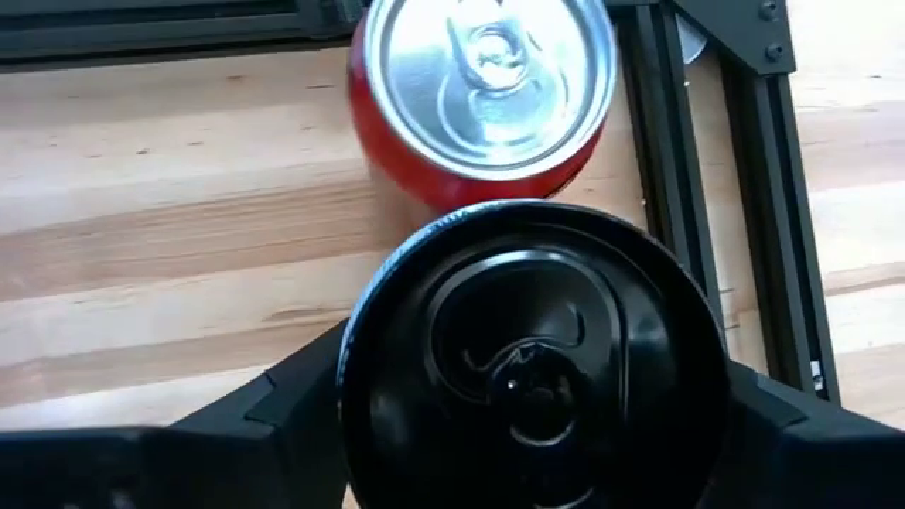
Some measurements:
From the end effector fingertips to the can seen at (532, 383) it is 4.0cm.
